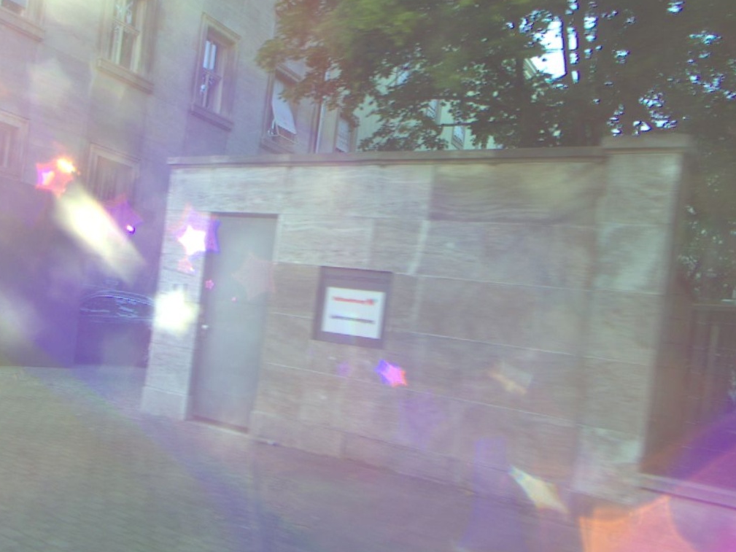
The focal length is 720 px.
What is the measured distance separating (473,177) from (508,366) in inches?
70.1

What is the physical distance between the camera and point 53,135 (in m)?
14.9

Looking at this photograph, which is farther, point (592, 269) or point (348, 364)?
point (348, 364)

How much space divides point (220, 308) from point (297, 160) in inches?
76.0

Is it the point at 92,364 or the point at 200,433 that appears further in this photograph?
the point at 92,364

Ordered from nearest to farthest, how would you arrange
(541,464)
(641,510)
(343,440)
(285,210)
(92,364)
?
(641,510) → (541,464) → (343,440) → (285,210) → (92,364)

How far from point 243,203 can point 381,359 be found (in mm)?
2497

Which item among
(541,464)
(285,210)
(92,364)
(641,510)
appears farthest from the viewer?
(92,364)

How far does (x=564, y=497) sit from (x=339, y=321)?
2.75 metres

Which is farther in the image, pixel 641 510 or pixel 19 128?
pixel 19 128

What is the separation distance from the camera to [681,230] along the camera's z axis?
6.48 metres

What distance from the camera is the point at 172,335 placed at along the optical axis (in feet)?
28.5

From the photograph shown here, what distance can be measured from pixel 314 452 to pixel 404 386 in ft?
4.00

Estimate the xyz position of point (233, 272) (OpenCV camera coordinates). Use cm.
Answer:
(-160, -4, 847)

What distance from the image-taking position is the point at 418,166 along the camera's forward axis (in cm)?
752

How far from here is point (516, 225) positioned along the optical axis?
6.98 m

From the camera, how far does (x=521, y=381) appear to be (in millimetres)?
6820

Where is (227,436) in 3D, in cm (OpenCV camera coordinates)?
(-159, 175, 791)

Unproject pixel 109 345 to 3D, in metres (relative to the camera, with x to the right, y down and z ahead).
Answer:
(-5.15, 1.32, 13.73)

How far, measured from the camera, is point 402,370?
24.0 feet

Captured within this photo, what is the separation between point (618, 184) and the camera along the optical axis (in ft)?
21.0

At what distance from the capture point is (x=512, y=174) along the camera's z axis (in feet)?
23.2

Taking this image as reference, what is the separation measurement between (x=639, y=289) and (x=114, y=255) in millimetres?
13199
